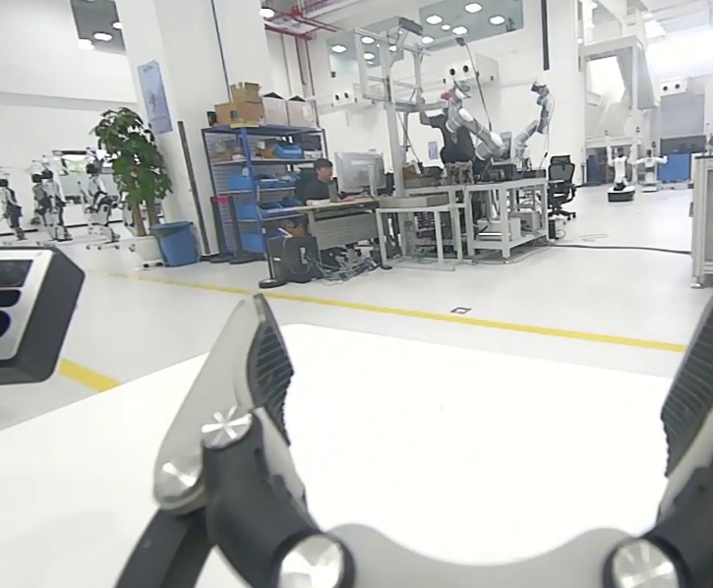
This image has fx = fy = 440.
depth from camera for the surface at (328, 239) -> Its depth is about 4.57 metres.
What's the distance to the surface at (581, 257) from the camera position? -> Roughly 3.91 metres from the viewpoint.
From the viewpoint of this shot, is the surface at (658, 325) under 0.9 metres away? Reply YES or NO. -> NO.
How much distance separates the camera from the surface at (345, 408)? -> About 0.62 metres.
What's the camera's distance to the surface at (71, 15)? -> I'd estimate 7.05 metres.
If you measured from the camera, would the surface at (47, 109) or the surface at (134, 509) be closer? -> The surface at (134, 509), I think.
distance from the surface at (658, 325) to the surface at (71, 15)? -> Roughly 8.31 metres.
